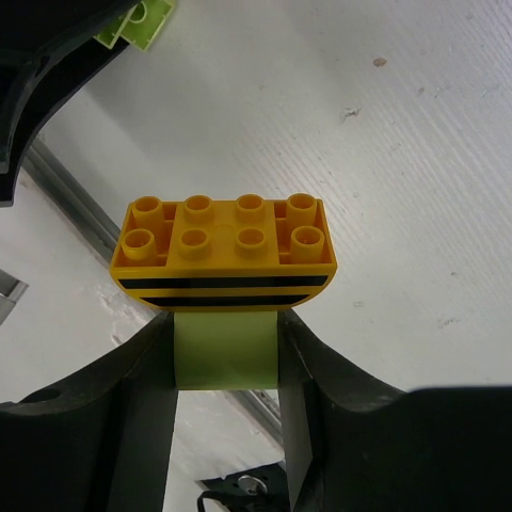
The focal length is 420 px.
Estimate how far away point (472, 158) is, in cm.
21.0
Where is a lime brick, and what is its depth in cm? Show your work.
Position in the image: (223, 368)
Endpoints: (226, 313), (226, 389)
Span in the image = 389 - 313 = 76 px
Real span ≈ 2.5 cm
Depth = focal length × real span / span in the image = 420 × 2.5 / 76 = 13.8 cm
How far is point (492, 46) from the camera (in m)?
0.185
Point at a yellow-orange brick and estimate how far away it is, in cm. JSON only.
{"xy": [226, 249], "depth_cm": 12.2}
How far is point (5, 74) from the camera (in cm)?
15.2
